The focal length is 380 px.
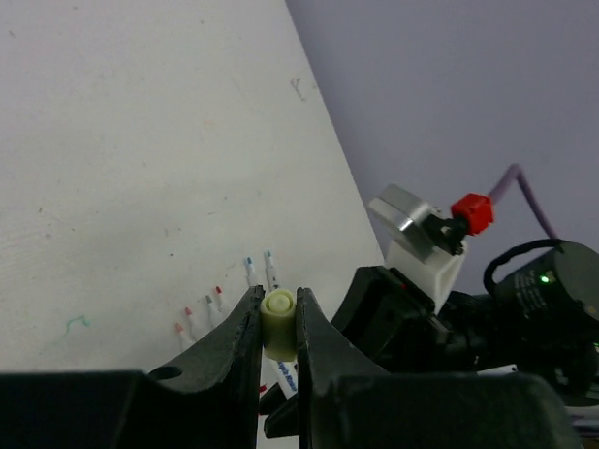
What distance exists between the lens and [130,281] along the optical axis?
0.301 meters

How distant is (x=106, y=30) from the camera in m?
0.357

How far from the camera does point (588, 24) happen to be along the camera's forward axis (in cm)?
55.0

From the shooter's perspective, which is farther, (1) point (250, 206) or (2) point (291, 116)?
(2) point (291, 116)

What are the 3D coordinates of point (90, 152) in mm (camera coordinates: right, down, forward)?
(-168, -58, 307)

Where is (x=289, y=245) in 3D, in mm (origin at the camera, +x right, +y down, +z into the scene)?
(-13, 28, 492)

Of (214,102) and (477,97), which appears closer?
(214,102)

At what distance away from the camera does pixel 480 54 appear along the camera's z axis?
0.625m

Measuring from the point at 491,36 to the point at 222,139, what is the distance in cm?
48.5

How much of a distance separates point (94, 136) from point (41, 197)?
73mm

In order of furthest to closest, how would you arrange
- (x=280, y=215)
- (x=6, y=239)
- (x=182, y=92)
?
1. (x=280, y=215)
2. (x=182, y=92)
3. (x=6, y=239)

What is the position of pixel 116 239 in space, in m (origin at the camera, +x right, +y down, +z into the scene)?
(-0.146, 0.012, 0.303)

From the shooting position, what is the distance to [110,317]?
279mm

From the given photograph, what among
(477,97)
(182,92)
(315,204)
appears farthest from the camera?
(477,97)

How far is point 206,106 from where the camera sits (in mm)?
442

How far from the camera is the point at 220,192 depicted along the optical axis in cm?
41.6

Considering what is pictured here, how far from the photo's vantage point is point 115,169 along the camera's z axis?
321 millimetres

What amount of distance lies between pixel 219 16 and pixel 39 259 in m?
0.413

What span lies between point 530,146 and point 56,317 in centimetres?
68.6

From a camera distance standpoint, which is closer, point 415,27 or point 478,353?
point 478,353

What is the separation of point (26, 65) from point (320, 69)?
0.570 meters

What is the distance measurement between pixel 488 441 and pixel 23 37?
381 millimetres

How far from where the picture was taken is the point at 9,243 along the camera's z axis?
24.2 centimetres
